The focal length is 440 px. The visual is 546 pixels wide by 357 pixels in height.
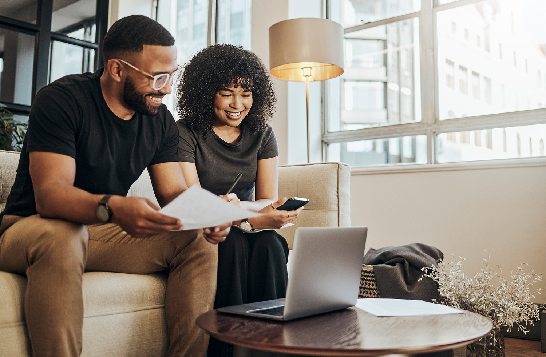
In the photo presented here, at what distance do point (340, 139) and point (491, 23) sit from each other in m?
1.23

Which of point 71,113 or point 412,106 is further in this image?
point 412,106

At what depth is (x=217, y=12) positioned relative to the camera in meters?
4.07

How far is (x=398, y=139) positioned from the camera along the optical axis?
3.04 meters

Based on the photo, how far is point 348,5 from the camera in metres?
3.36

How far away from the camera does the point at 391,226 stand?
2793mm

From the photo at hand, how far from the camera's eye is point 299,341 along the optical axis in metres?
0.70

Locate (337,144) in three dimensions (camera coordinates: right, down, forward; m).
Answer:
(0.50, -0.27, 3.38)

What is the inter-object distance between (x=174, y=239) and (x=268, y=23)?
249 cm

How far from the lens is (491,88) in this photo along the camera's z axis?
2689 mm

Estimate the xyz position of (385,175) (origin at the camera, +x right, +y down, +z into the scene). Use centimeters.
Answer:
(73, -2, 285)

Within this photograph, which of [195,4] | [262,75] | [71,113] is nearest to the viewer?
[71,113]

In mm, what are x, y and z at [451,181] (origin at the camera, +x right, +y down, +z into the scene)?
(1057, 17, 2582)

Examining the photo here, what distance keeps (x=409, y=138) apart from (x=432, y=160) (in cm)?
24

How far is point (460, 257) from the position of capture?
2328 mm

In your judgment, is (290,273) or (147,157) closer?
(290,273)

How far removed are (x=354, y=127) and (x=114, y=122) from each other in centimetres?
228

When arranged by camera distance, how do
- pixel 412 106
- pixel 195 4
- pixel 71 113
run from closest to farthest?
pixel 71 113
pixel 412 106
pixel 195 4

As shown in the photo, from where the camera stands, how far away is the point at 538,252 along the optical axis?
2.25 meters

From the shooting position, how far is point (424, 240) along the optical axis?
265 centimetres

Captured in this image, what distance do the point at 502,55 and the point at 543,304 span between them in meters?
1.48

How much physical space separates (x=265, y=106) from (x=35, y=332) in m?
1.18

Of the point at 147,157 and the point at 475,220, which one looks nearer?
the point at 147,157
